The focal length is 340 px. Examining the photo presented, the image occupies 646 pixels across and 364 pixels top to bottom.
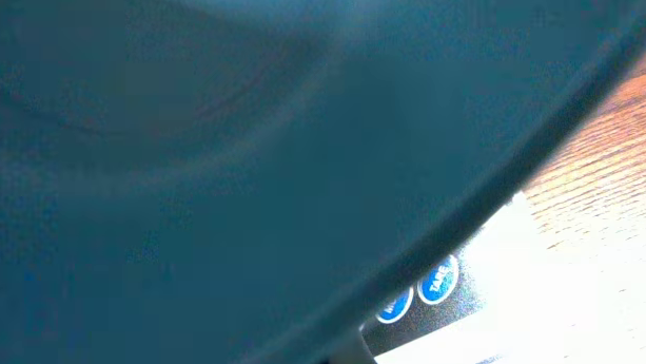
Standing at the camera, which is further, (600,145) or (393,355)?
(600,145)

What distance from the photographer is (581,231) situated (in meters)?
0.12

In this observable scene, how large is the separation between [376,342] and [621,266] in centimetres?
9.6

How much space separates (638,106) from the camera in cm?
12.5

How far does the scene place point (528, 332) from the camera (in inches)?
4.11

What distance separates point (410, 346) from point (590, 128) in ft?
0.34

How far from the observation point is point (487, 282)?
0.339ft

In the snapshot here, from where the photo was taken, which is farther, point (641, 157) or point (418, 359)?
point (641, 157)

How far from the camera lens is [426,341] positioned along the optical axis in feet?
0.34

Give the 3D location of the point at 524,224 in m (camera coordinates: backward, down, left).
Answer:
(-0.104, 0.013, -0.062)

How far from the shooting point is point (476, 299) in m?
0.10

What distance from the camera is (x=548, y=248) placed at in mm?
122

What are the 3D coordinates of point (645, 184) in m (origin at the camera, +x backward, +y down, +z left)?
(-0.123, 0.001, -0.119)

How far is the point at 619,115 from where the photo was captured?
0.410ft

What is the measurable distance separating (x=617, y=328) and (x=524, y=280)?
0.170ft

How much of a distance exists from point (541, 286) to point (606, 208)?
47 mm

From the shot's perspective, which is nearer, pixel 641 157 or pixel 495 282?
pixel 495 282

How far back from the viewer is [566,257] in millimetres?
121

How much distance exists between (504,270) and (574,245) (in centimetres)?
4.1

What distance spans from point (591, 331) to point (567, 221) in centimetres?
4.0

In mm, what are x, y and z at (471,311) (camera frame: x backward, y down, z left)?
(-103, 40, -45)
